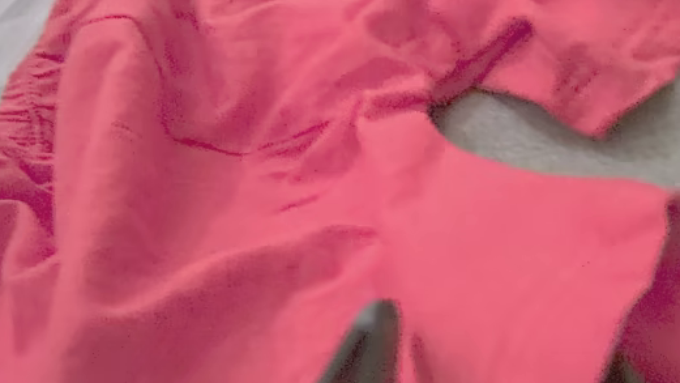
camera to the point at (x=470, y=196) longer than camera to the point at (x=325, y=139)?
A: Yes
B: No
B
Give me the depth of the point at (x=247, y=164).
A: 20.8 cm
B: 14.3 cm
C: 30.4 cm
A
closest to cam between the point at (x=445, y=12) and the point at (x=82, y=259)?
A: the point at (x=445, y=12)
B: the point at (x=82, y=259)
B
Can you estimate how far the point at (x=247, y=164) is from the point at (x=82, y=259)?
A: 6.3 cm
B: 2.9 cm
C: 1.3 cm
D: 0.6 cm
A
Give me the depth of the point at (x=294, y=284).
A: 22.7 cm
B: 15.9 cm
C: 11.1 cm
B
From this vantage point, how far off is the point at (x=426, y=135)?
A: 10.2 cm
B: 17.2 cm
B
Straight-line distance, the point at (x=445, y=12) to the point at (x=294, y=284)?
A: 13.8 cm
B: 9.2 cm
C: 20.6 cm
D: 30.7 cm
B
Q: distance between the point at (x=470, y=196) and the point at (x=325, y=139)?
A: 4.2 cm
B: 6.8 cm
B
